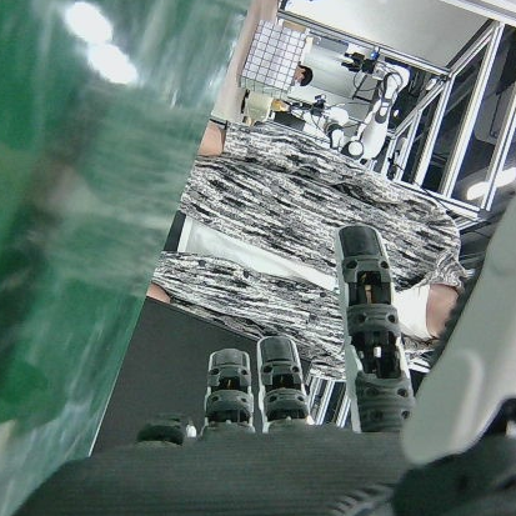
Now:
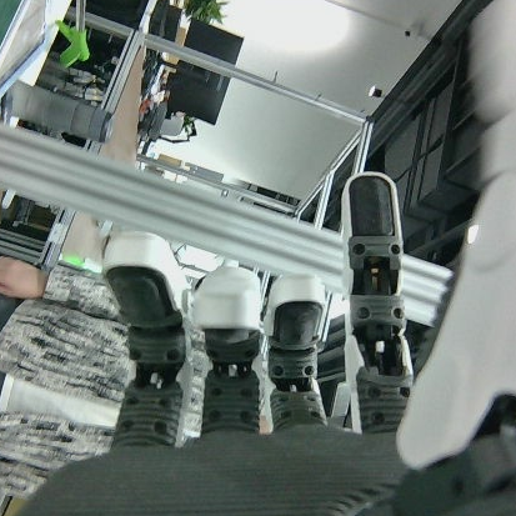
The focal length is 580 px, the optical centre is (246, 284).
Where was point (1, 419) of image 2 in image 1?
[181, 259]
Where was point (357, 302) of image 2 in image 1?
moved
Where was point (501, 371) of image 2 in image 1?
on the gripper
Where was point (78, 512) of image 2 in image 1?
on the gripper
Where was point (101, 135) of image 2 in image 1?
out of view
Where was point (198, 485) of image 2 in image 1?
on the gripper
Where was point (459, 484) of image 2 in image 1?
on the gripper
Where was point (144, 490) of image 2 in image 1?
on the gripper
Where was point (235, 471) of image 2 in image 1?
on the gripper
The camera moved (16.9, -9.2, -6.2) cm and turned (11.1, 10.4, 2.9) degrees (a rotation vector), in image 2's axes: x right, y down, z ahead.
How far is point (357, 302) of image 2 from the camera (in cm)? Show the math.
Same point in image 1: it moved, so can't triangulate
Depth ≈ 18.8 cm
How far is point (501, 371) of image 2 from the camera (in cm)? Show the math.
Same point in image 1: it moves with the camera, so can't triangulate
Depth ≈ 8.1 cm
